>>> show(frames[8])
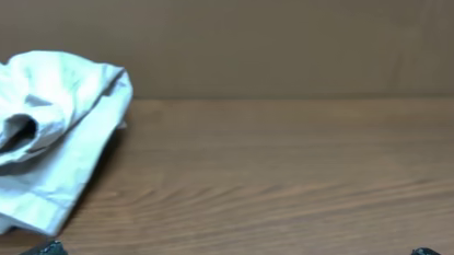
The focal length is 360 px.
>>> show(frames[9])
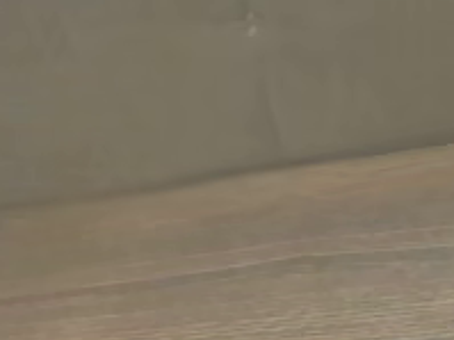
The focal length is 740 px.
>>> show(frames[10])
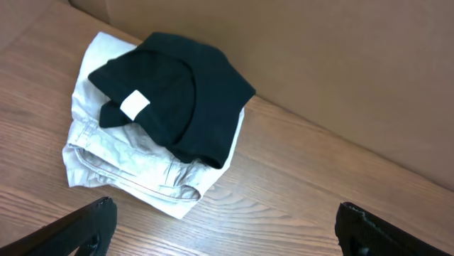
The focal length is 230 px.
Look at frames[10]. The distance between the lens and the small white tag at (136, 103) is 31 cm.
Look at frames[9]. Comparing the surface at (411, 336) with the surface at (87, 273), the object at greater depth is the surface at (87, 273).
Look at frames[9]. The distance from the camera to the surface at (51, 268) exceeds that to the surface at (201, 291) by 9 cm.
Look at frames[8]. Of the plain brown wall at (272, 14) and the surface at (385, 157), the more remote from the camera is the plain brown wall at (272, 14).
